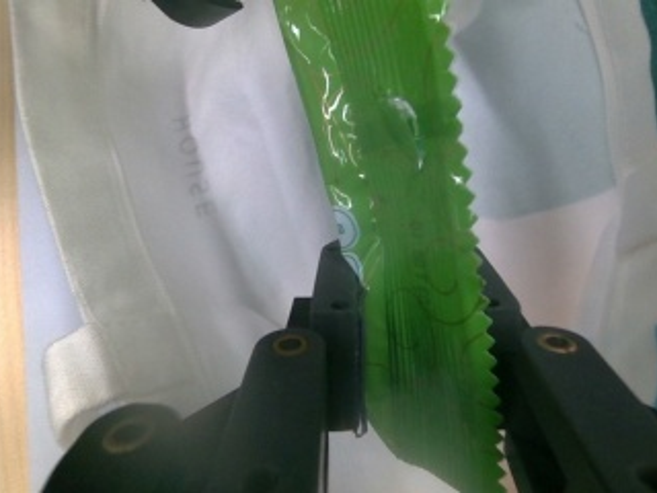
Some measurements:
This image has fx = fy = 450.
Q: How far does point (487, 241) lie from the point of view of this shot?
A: 17.4 cm.
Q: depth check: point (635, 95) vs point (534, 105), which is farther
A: Point (534, 105).
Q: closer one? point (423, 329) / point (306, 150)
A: Point (423, 329).
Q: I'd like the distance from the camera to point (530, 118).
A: 17.5 cm.
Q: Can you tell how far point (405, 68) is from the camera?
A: 7.5 cm.
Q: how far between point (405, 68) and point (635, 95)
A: 9.0 cm.
